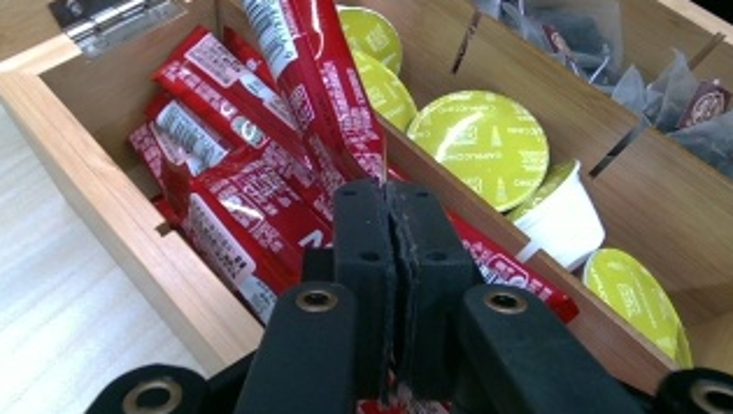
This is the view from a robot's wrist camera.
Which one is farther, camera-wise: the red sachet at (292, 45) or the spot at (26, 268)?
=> The spot at (26, 268).
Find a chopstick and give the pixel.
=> Chopstick not found.
